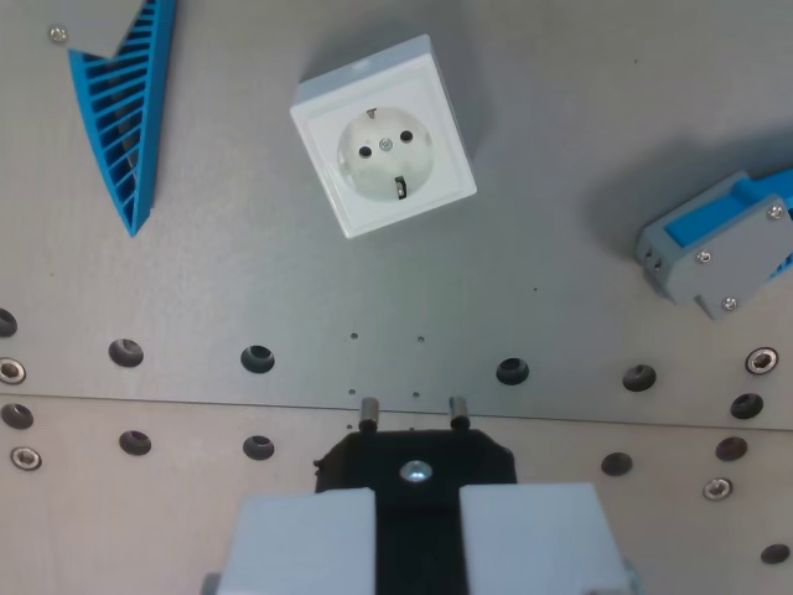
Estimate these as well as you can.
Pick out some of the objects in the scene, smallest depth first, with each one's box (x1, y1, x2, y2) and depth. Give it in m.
1. white power socket: [291, 35, 477, 238], 0.319 m
2. blue plastic wedge: [69, 0, 176, 237], 0.324 m
3. blue gray plastic device: [636, 170, 793, 319], 0.340 m

